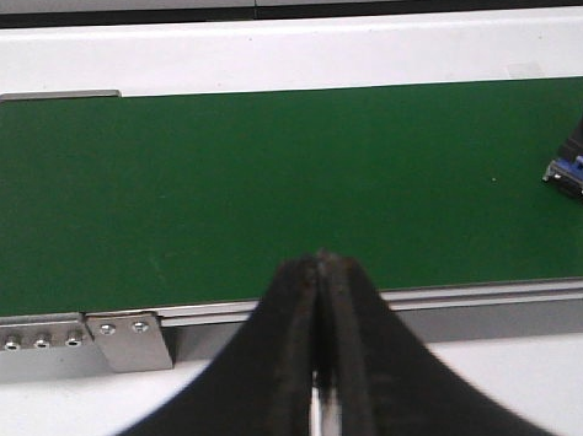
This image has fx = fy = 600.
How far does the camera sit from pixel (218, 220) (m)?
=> 0.331 m
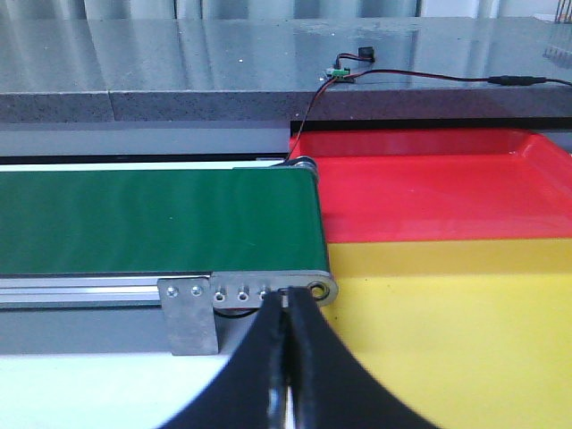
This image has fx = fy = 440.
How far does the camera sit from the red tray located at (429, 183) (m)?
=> 0.525 m
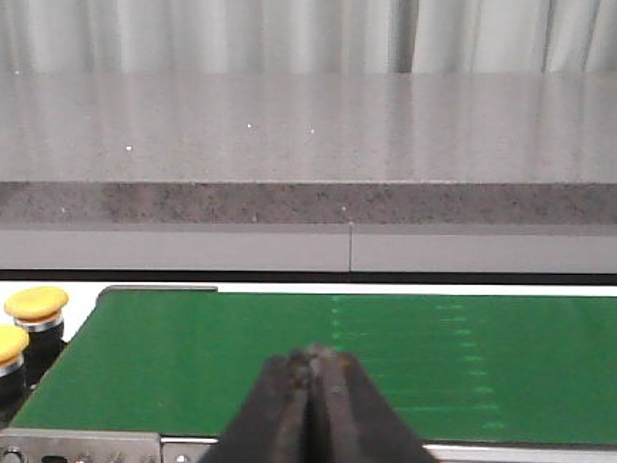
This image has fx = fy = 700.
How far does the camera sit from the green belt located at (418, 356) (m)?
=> 0.381 m
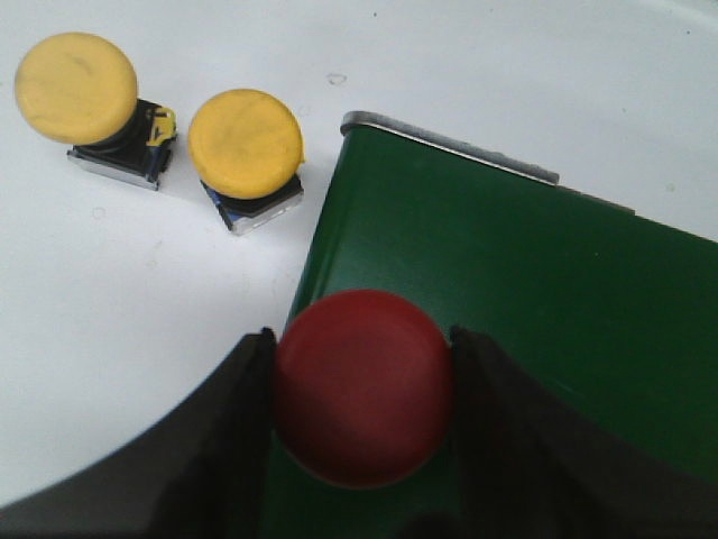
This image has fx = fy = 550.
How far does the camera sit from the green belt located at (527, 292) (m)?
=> 0.197 m
